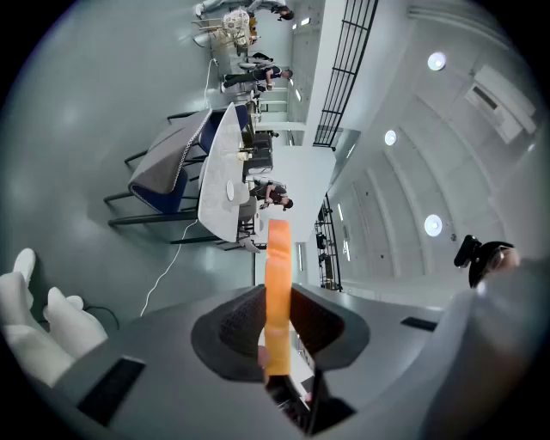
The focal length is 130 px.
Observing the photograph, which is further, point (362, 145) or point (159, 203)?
point (362, 145)

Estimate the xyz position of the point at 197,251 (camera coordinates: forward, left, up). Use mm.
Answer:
(1435, 961, -369)

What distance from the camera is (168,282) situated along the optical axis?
925 millimetres

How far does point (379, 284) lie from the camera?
3.927 meters

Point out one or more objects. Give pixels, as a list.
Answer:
- slice [277,284]

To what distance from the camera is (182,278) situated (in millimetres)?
1123

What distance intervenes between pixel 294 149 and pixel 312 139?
0.790 m

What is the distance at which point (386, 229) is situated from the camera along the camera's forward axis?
3.902 metres

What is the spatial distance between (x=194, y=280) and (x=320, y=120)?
18.112 ft

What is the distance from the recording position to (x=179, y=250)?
3.707 feet

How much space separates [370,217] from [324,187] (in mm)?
2507

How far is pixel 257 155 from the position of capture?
384.0 centimetres

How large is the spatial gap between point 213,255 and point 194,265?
0.462 metres

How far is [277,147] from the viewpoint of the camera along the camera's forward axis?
4.573m

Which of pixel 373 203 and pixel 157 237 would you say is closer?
pixel 157 237

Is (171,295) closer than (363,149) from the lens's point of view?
Yes

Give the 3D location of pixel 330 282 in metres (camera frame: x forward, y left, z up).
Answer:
(4.884, -2.292, -2.544)

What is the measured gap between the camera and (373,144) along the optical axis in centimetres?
395.4
